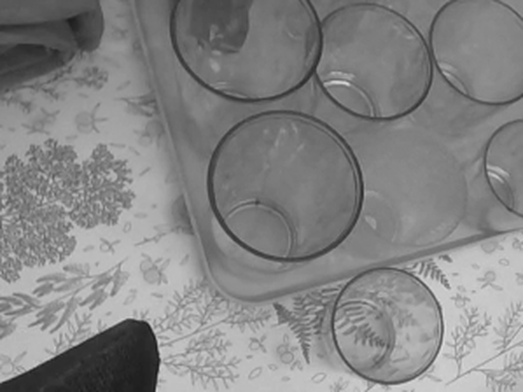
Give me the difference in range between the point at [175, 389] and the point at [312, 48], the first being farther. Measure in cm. 6.6 centimetres
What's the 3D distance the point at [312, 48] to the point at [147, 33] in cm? 17.6 centimetres
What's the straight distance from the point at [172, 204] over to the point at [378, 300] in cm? 16.4 centimetres
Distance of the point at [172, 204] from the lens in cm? 50.0 centimetres
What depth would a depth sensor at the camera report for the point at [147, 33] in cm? 53.1 centimetres
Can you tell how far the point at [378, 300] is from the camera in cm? 49.6 centimetres
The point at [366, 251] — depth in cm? 50.3 centimetres
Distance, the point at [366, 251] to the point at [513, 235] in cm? 12.6 centimetres
